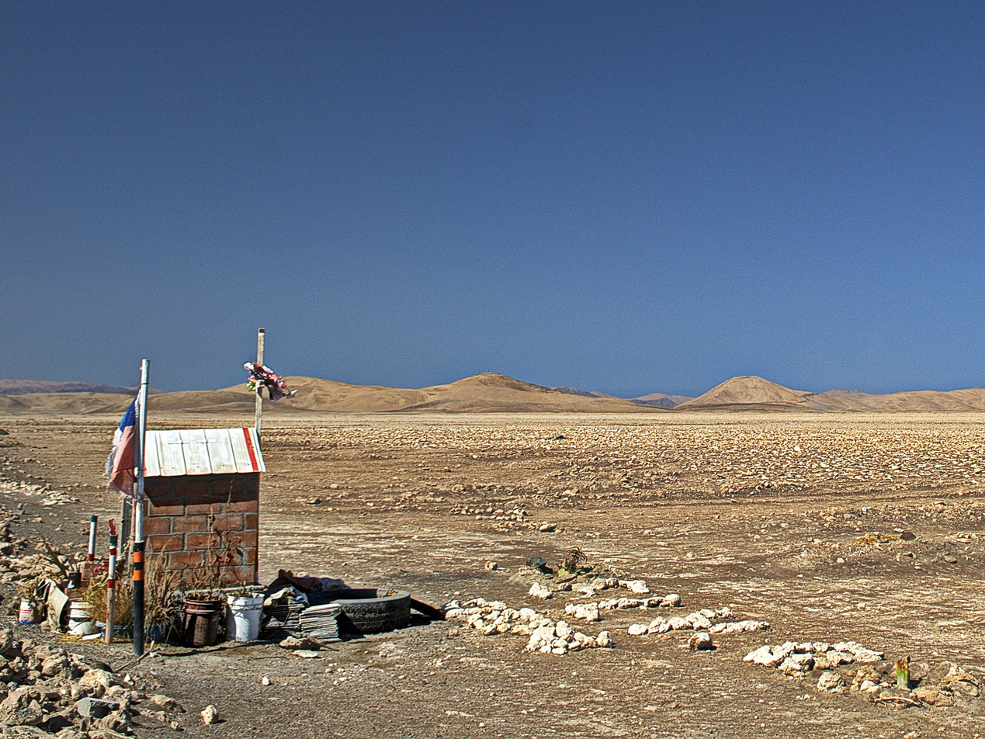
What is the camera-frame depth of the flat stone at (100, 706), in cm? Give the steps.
Edge pixels: (75, 707), (119, 707)
True size across the line of sight ≈ 30.5 cm
Size in pixels = 119 - 75 = 44 px
Focal length ≈ 990 px
Depth = focal length · true size / size in pixels = 990 · 30.5 / 44 = 686.2 cm
